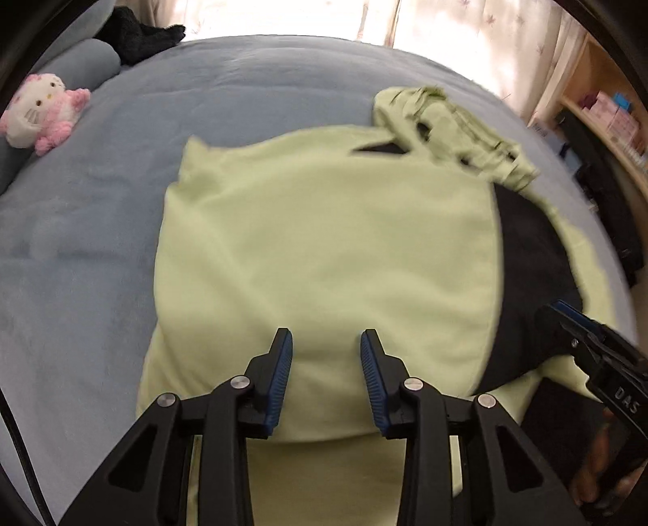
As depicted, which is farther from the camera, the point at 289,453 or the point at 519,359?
the point at 519,359

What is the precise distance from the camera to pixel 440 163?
0.206 meters

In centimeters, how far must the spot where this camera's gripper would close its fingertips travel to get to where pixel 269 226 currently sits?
7.2

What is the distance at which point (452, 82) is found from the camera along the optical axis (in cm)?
50.7

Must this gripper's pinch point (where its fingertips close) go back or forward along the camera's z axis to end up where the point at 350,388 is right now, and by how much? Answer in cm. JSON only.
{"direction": "back", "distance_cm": 2.3}

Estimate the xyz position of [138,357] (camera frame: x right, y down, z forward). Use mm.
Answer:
(-102, 47, 105)

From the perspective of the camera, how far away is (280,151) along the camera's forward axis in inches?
7.53

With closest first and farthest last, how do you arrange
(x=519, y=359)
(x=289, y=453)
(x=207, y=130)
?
(x=289, y=453), (x=519, y=359), (x=207, y=130)

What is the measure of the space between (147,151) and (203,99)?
0.408ft

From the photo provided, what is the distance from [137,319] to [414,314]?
0.161 meters

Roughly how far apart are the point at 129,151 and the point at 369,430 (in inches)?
13.00

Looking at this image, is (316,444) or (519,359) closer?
(316,444)

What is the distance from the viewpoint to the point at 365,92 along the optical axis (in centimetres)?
30.0

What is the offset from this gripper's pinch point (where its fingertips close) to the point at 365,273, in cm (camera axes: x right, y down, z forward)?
(2.5, -3.5, 0.7)

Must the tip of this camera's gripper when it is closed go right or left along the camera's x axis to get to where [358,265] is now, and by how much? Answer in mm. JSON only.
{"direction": "right", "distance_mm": 21}

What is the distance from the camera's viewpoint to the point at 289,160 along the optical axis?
0.181 m

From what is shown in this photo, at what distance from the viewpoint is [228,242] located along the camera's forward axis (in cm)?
13.6

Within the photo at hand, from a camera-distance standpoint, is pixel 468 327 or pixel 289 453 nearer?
pixel 289 453

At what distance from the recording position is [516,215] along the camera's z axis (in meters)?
0.195

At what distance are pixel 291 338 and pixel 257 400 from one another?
4.5cm

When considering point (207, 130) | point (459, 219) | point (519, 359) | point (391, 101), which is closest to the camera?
point (519, 359)

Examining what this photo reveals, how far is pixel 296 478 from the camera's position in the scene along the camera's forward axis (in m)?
0.087

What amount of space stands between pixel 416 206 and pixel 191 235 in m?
0.153

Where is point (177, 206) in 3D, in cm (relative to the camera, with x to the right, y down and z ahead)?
(-9.6, -4.4, 14.1)

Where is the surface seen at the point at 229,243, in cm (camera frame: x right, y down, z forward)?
(-5.3, -1.7, 13.6)

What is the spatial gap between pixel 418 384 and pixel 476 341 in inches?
3.19

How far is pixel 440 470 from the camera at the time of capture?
4.0 centimetres
